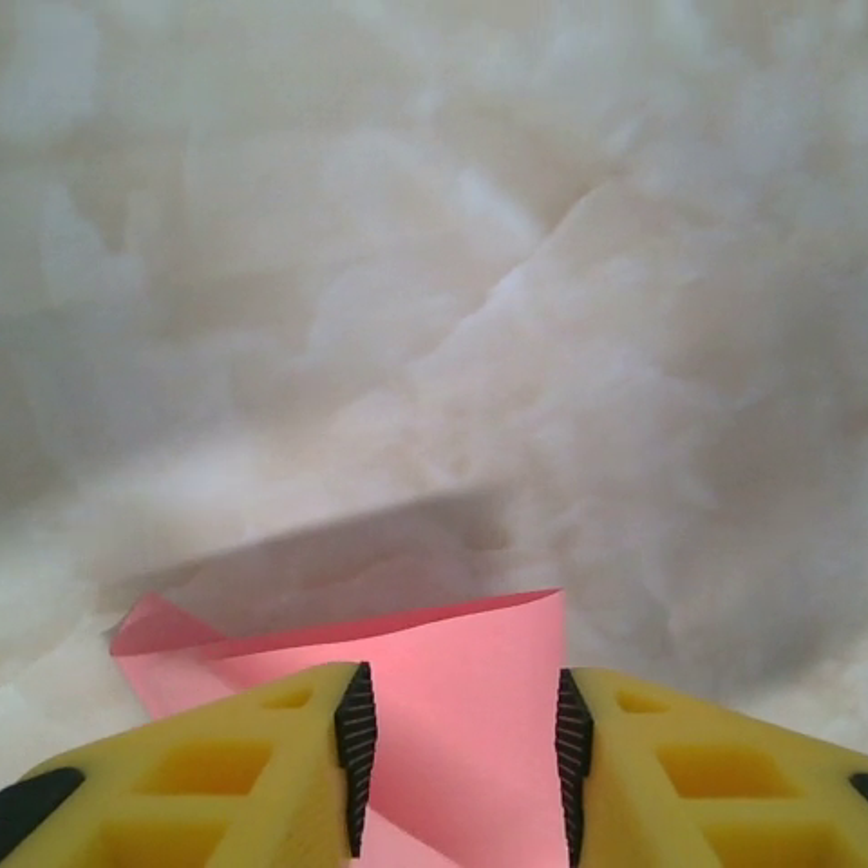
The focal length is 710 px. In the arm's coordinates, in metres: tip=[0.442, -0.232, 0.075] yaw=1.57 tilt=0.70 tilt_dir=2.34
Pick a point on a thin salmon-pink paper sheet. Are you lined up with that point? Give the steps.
Thin salmon-pink paper sheet: at (465, 785)
Spot straight below the gripper: (343, 628)
Error right in the image ≈ 0.026 m
Error up in the image ≈ -0.035 m
Image right, in the arm's axes = (cos(yaw), sin(yaw)) = (cos(1.57), sin(1.57)) = (0.001, 1.000)
Image up, in the arm's axes = (-sin(yaw), cos(yaw)) = (-1.000, 0.001)
Move = error right × image right + error up × image up = 0.026 × (0.001, 1.000) + (-0.035) × (-1.000, 0.001) = (0.035, 0.026) m
Goal = tip + move = (0.442, -0.232) + (0.035, 0.026) = (0.477, -0.206) m
Length of the move = √(0.035² + 0.026²) = 0.044 m
Lined up (within 0.02 m)? 0.044 ≥ 0.02, so no
